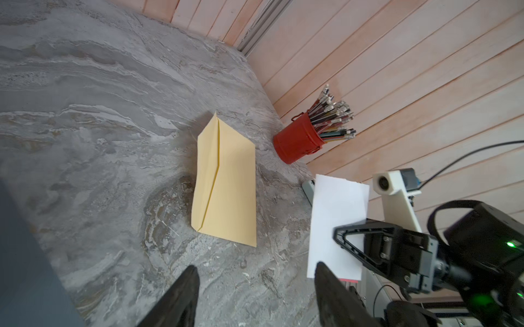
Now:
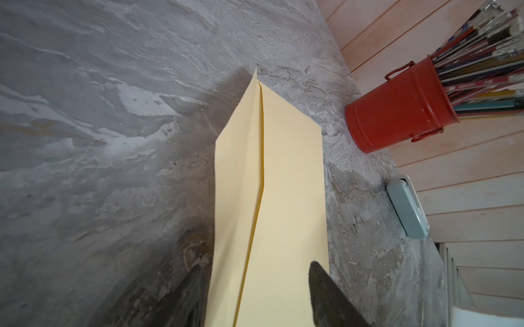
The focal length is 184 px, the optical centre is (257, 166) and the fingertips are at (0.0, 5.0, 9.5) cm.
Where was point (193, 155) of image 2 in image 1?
[185, 147]
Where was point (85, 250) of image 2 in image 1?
[146, 172]
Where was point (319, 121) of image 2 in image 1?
[254, 142]
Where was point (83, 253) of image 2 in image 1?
[145, 173]
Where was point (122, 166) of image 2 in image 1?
[157, 146]
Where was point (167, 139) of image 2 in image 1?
[174, 138]
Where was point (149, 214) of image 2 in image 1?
[167, 166]
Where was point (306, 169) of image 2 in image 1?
[244, 163]
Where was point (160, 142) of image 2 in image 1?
[171, 139]
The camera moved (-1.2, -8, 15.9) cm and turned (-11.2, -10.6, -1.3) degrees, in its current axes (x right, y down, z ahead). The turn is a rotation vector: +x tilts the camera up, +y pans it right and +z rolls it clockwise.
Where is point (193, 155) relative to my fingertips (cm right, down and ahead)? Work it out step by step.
Same point in image 1: (185, 147)
Lens distortion: small
Without the rotation = (185, 147) rotated by (11.2, 10.6, 1.3) degrees = (221, 110)
Disparity in y = 110 - 155 = -45 px
Pixels from centre = 110 - 166 = -56 px
Depth = (focal length × move down - pixels from centre × move ahead) / disparity = (184 × (-8) - (-56) × 15.9) / (-45) = (-1472 - (-890.4)) / (-45) = -581.6 / (-45) = 12.9 cm
Right of the camera = (x - centre x) × depth / focal length = (193 - 257) × 12.9 / 184 = -4.5 cm
Down from the camera = (y - centre y) × depth / focal length = (155 - 166) × 12.9 / 184 = -0.8 cm
From the fingertips = (right, down, depth) - fingertips = (-4.5, -0.8, 12.9) - (0.0, 5.0, 9.5) = (-4.5, -5.8, 3.4) cm
Would the fingertips close on that exact spot? no
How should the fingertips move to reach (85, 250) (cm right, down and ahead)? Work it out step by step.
Same point in image 1: (146, 172)
Lens distortion: small
Without the rotation = (146, 172) rotated by (11.2, 10.6, 1.3) degrees = (187, 135)
Disparity in y = 135 - 250 = -115 px
Pixels from centre = 135 - 166 = -31 px
Depth = (focal length × move down - pixels from centre × move ahead) / disparity = (184 × (-8) - (-31) × 15.9) / (-115) = (-1472 - (-492.9)) / (-115) = -979.1 / (-115) = 8.5 cm
Right of the camera ≈ -8.0 cm
Down from the camera ≈ 3.6 cm
From the fingertips = (right, down, depth) - fingertips = (-8.0, 3.6, 8.5) - (0.0, 5.0, 9.5) = (-8.0, -1.4, -1.0) cm
Would the fingertips close on that exact spot? no
